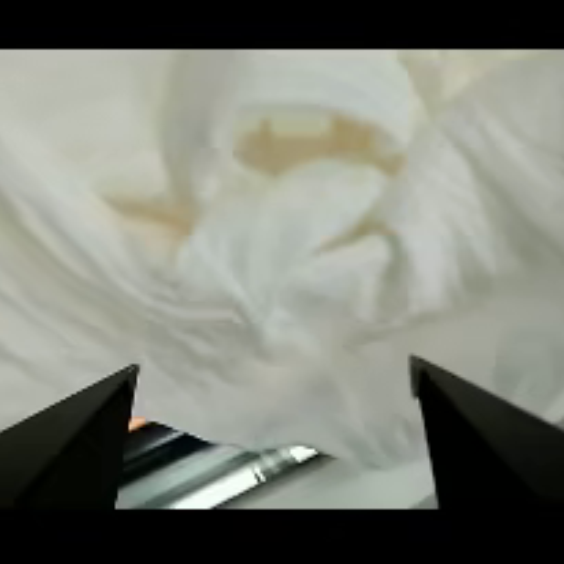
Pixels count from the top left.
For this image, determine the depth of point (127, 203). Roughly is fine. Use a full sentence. The camera sees point (127, 203) at a depth of 325 millimetres.
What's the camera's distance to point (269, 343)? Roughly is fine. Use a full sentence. Along the camera's viewing axis, point (269, 343) is 405 millimetres out.
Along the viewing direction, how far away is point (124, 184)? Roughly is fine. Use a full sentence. Measured from the camera, point (124, 184) is 324 millimetres away.
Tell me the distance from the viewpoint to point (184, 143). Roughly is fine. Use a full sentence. The camera sees point (184, 143) at a depth of 332 millimetres.
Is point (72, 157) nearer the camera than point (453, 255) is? yes
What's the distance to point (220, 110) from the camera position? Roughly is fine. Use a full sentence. The depth of point (220, 110) is 333 millimetres.
